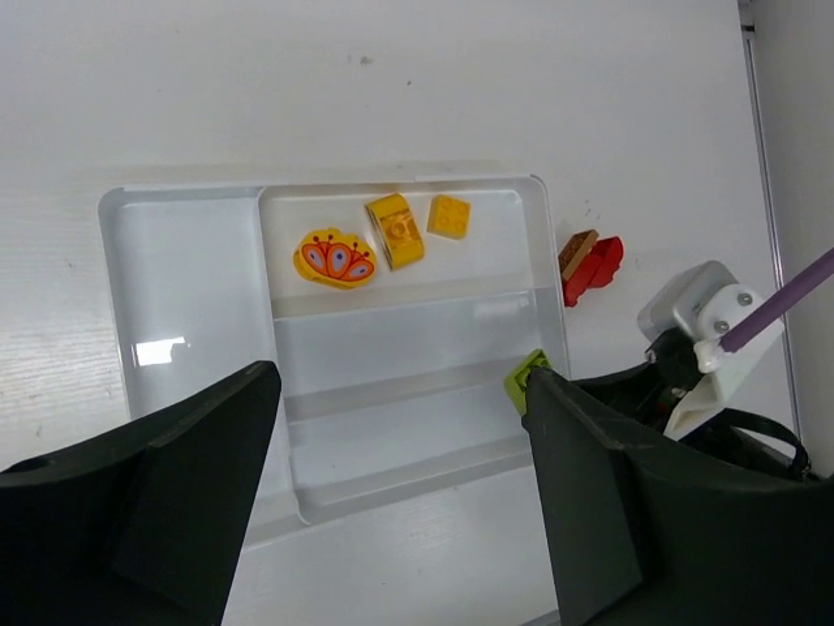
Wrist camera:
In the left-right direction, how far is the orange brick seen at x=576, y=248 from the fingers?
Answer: Right by 0.164 metres
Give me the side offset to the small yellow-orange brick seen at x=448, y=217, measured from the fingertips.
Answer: Right by 0.032 metres
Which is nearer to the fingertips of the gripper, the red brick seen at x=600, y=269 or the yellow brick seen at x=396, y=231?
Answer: The yellow brick
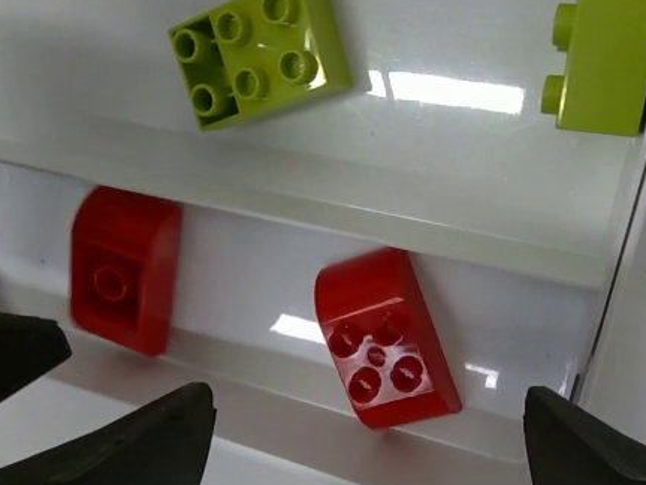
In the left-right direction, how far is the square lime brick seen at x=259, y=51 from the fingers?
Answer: Left by 0.033 metres
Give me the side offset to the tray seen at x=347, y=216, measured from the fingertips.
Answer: Left by 0.008 metres
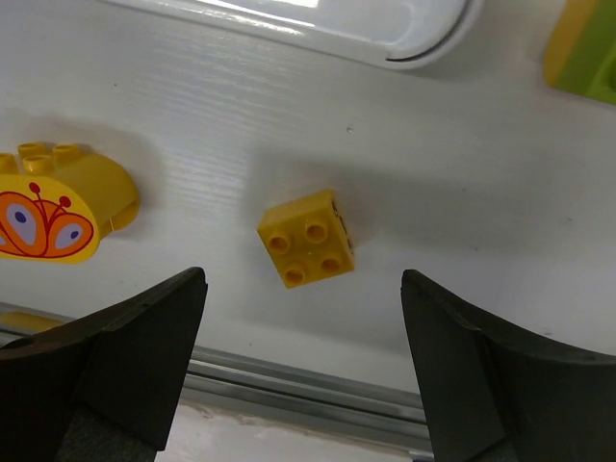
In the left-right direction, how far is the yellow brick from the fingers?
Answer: Right by 0.002 metres
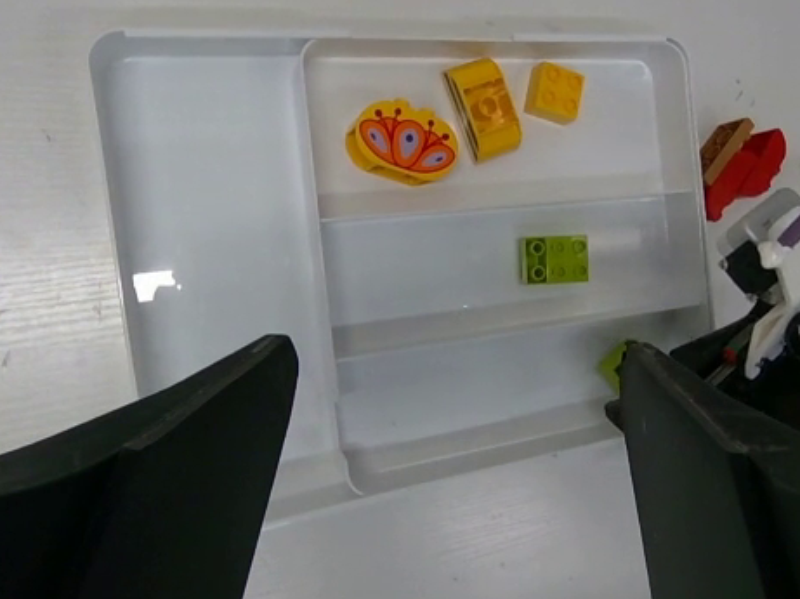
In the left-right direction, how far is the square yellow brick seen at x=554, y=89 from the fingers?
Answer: Right by 0.054 metres
